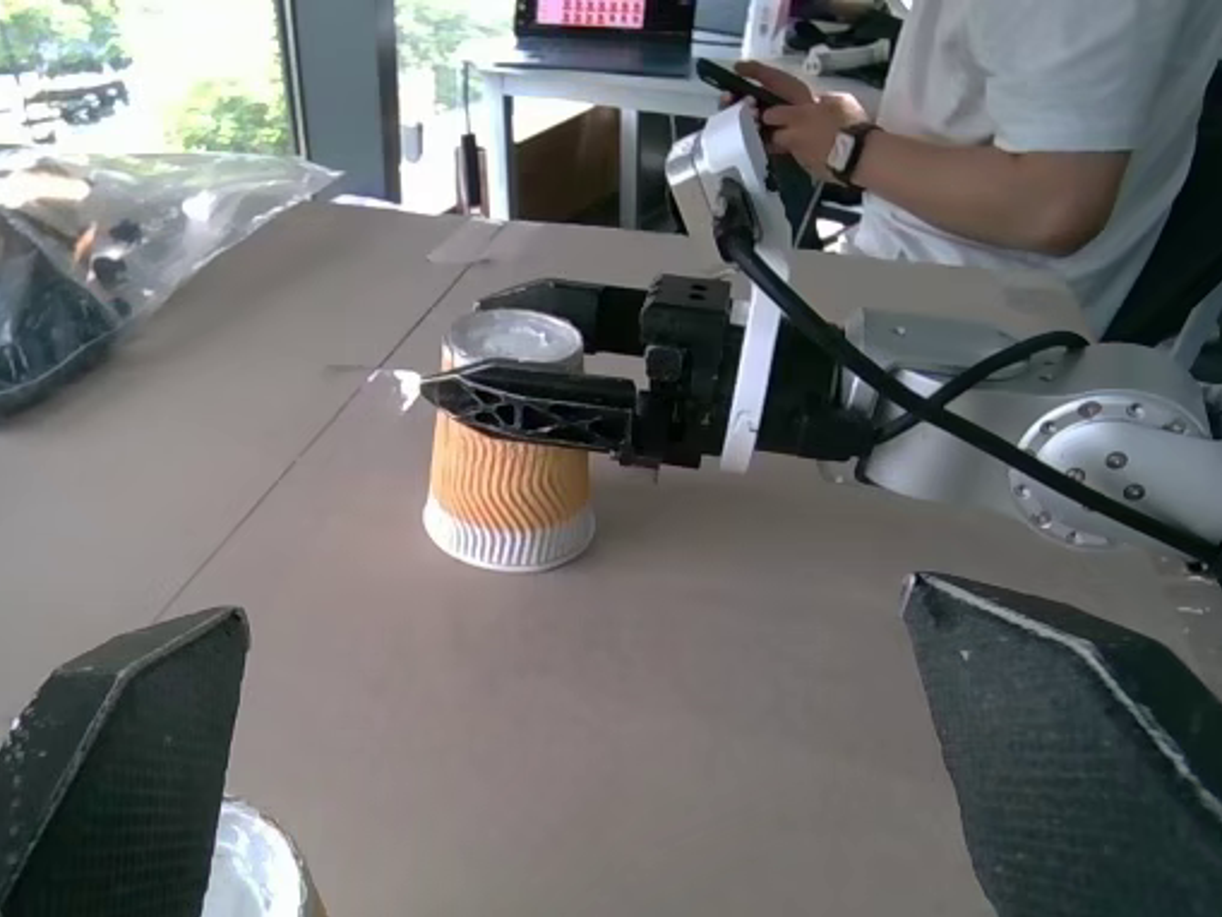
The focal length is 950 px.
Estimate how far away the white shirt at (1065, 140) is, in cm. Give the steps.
True span ≈ 29.7 cm
Edge pixels: (883, 91), (1185, 172)
Span in pixels = sqrt((1185 - 883)^2 + (172 - 91)^2) = 313 px
Depth = focal length * true span / span in pixels = 950 * 29.7 / 313 = 90.1 cm
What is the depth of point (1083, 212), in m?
0.880
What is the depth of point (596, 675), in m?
0.338
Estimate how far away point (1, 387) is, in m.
0.479
